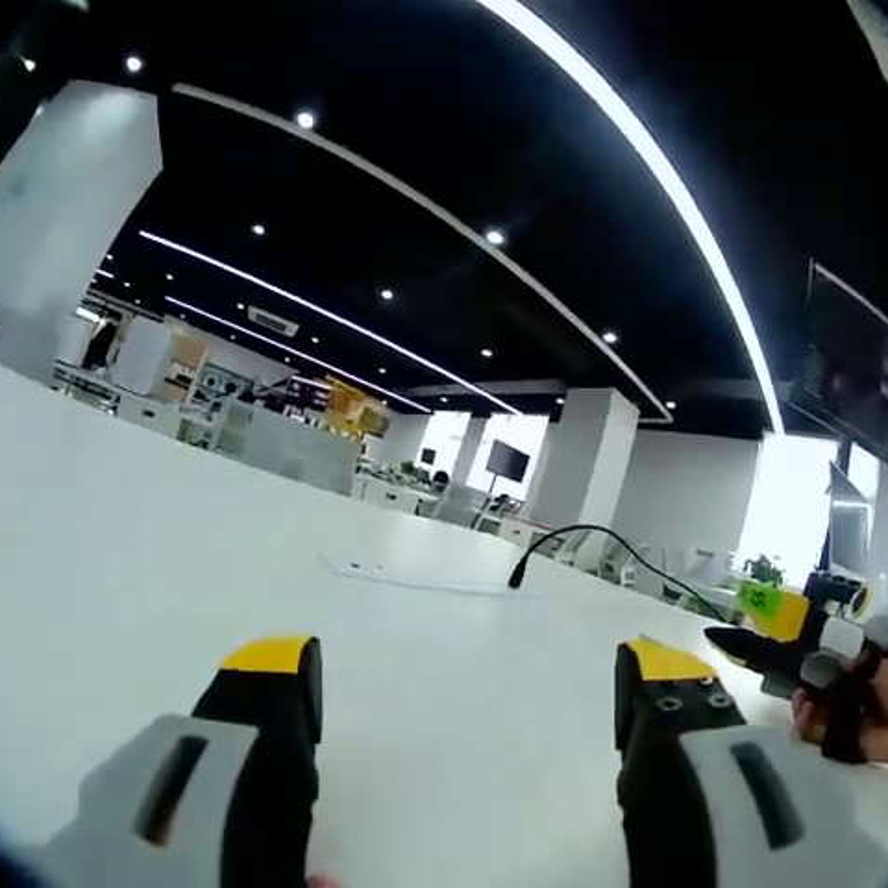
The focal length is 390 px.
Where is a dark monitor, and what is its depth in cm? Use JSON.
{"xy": [507, 461], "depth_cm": 445.3}
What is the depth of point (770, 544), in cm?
339.8
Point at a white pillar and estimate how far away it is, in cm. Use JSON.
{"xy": [592, 439], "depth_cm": 434.3}
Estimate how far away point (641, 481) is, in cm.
519.2
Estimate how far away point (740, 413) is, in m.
3.912
